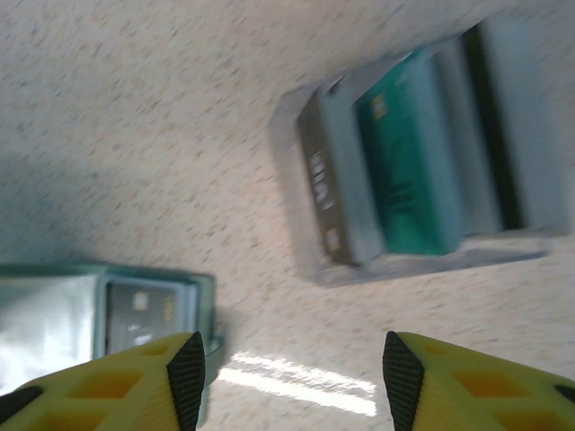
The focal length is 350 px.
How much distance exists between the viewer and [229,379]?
23.7cm

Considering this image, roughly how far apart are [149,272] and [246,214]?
0.267 ft

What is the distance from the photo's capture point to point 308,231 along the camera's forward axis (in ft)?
0.741

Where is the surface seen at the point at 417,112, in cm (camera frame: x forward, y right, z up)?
(14.9, 5.5, 4.5)

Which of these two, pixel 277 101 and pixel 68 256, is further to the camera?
pixel 68 256

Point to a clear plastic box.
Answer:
(310, 193)

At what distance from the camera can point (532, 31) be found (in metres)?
0.201

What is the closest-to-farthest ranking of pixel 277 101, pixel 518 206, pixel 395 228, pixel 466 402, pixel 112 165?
pixel 466 402 → pixel 518 206 → pixel 395 228 → pixel 277 101 → pixel 112 165

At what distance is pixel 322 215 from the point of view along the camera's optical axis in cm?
20.4

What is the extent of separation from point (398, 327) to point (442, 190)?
106 millimetres

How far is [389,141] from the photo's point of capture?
0.171 meters

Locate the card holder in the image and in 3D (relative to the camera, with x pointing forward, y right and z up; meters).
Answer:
(203, 301), at (0.234, -0.057, -0.055)

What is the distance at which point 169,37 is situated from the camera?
0.785 ft

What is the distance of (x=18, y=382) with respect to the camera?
24.4 cm

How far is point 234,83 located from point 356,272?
0.480ft

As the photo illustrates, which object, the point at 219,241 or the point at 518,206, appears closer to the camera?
the point at 518,206

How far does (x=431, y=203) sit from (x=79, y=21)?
0.889 ft

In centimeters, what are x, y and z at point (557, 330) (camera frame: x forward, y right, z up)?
(20.2, 15.6, -6.5)

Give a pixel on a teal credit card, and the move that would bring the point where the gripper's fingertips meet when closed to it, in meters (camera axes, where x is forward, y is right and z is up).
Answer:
(409, 171), offset (0.067, 0.054, 0.057)

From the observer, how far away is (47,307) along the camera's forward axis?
0.244 meters
